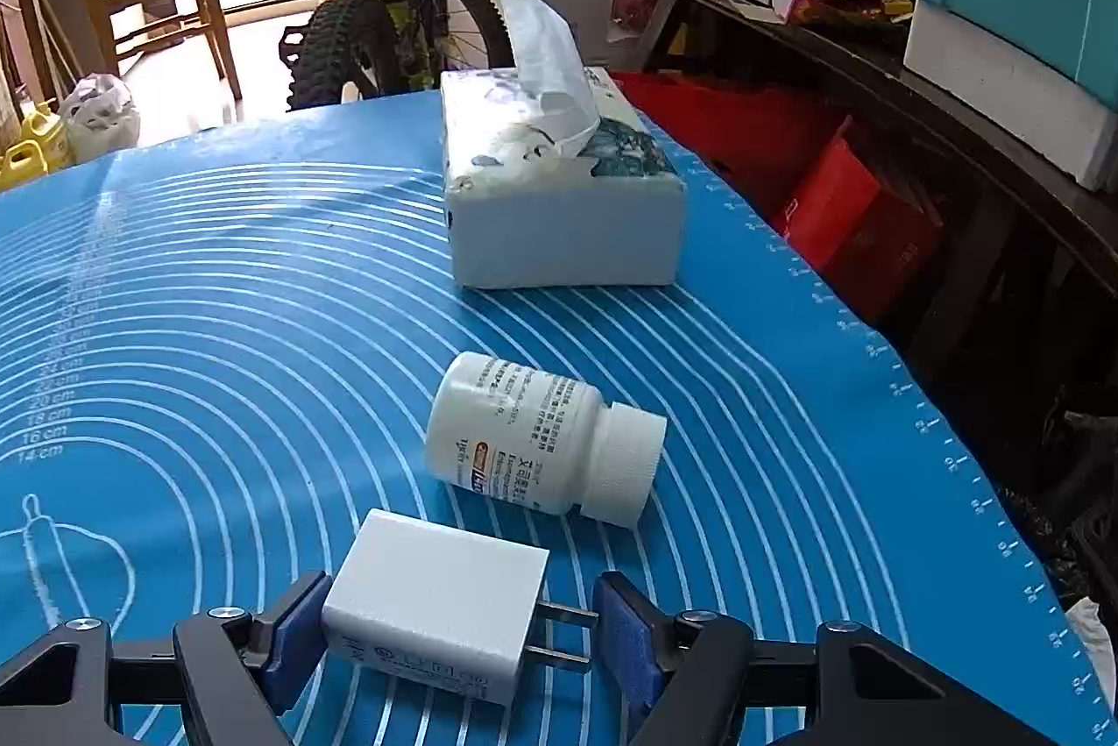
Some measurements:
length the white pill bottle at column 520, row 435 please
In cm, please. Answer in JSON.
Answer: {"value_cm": 5.9}
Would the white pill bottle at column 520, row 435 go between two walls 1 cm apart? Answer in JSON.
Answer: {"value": false}
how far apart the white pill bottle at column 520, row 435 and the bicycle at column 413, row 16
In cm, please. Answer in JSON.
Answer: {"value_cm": 71.6}
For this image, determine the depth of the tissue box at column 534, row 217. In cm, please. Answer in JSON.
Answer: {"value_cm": 22.5}
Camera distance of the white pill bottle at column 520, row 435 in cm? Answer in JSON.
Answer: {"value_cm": 16.1}
